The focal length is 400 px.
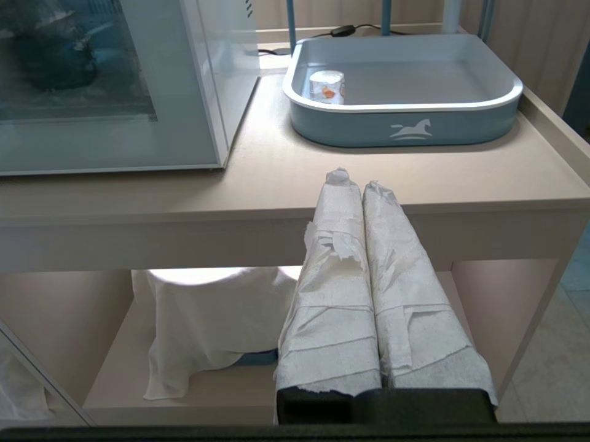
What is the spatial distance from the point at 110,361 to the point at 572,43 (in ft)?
4.260

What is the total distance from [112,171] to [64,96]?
0.099 meters

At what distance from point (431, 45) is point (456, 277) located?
0.529 meters

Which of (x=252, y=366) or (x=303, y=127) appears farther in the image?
(x=252, y=366)

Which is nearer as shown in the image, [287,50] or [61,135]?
[61,135]

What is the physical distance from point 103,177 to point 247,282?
301mm

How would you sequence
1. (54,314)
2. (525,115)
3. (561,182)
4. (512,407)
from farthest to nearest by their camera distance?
(512,407)
(54,314)
(525,115)
(561,182)

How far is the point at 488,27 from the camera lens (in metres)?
0.732

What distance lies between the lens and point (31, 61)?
0.451 meters

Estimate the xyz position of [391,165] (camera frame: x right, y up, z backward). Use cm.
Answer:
(12.5, 7.1, -51.2)

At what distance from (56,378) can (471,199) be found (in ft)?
2.546

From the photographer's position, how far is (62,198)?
51.1 cm

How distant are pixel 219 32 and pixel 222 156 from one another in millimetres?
151

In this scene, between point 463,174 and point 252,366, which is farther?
point 252,366

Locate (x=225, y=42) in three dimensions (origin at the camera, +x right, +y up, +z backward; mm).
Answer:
(-88, 231, -530)

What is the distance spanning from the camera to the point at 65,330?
789mm

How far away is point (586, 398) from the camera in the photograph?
1.084 m

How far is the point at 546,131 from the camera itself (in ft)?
1.719

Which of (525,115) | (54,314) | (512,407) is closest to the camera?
(525,115)

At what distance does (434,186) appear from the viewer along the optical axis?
1.535 ft

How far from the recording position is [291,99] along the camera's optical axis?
55.7cm

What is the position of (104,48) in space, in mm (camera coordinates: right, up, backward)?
(-196, 179, -436)

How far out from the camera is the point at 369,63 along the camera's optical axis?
0.785m
